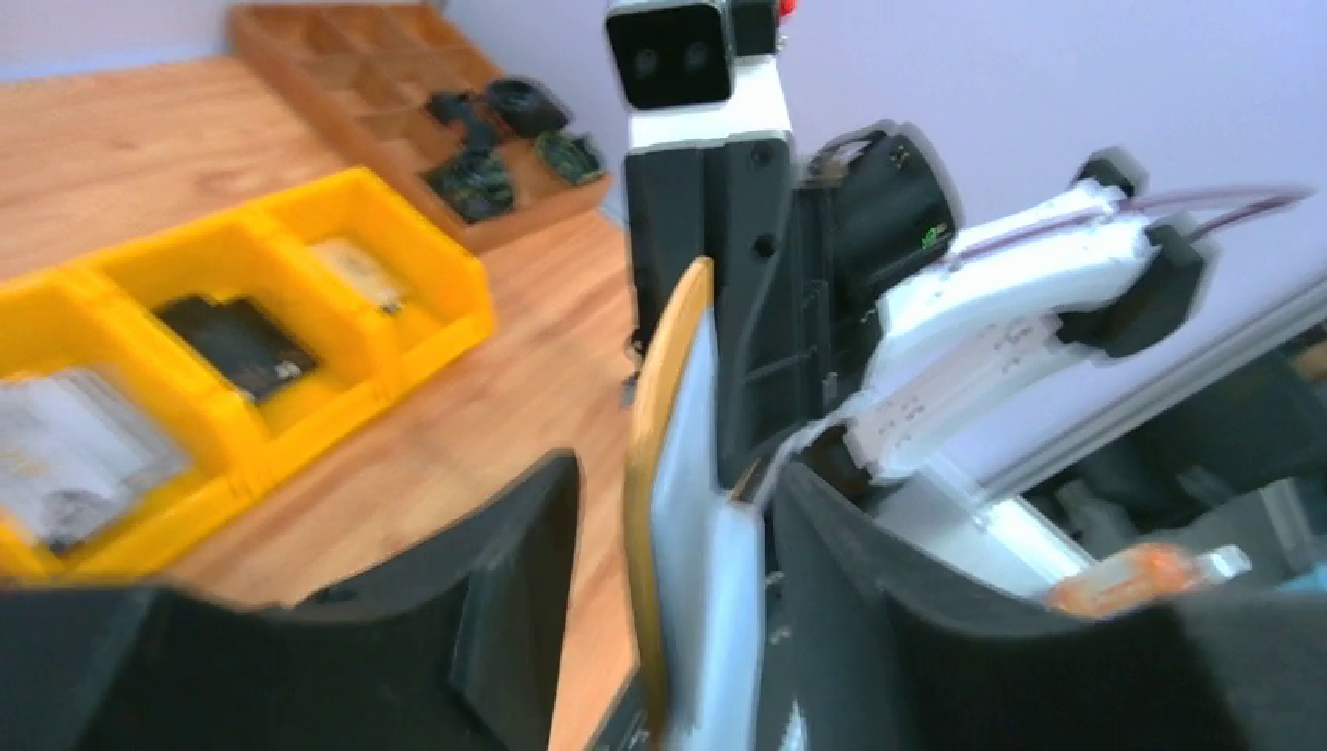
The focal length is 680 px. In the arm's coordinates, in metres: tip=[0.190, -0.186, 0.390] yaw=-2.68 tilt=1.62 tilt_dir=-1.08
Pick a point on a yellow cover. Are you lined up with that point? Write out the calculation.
Yellow cover: at (658, 470)
Where the gripper would land if it went straight down: below the picture
Error right in the picture ≈ -0.014 m
Error up in the picture ≈ -0.020 m, ignoring height (the point only appears above the landing spot because of the viewpoint)
Picture right, in the arm's axes = (cos(yaw), sin(yaw)) = (cos(-2.68), sin(-2.68)) = (-0.895, -0.445)
Picture up, in the arm's axes = (-sin(yaw), cos(yaw)) = (0.445, -0.895)
Move = error right × picture right + error up × picture up = -0.014 × (-0.895, -0.445) + (-0.020) × (0.445, -0.895) = (0.004, 0.024) m
Target = tip + move = (0.190, -0.186) + (0.004, 0.024) = (0.194, -0.162) m
Distance to move = √(0.004² + 0.024²) = 0.024 m
Lined up (within 0.02 m)? 0.024 ≥ 0.02, so no
